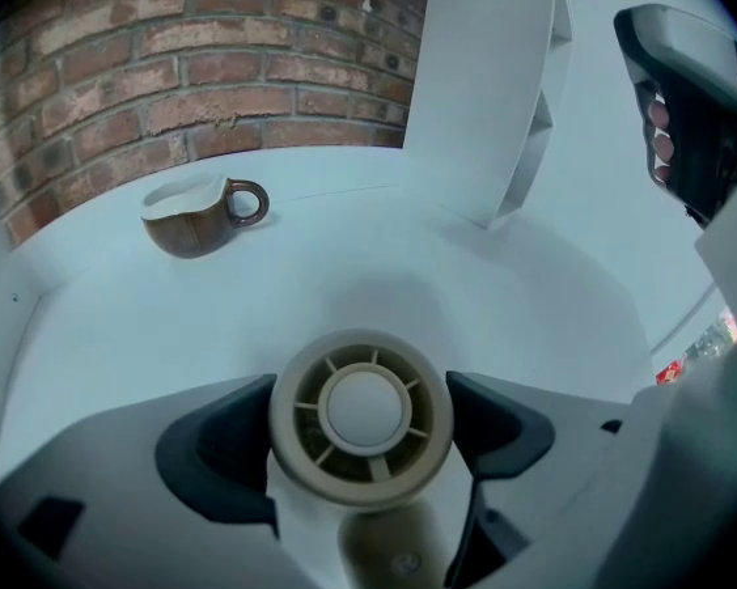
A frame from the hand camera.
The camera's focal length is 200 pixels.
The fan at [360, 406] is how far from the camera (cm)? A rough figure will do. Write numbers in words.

seven centimetres

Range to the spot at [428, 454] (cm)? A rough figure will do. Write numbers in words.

seven centimetres

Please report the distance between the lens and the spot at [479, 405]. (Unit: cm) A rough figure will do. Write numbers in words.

seven centimetres

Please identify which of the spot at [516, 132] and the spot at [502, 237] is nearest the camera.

the spot at [516, 132]

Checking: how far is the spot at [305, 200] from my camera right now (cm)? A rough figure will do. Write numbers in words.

thirty centimetres

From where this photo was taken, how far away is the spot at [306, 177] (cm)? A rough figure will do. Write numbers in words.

twenty-nine centimetres

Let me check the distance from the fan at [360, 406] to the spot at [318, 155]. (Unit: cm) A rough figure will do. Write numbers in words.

thirty-five centimetres

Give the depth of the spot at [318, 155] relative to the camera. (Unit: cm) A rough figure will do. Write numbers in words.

twenty-eight centimetres

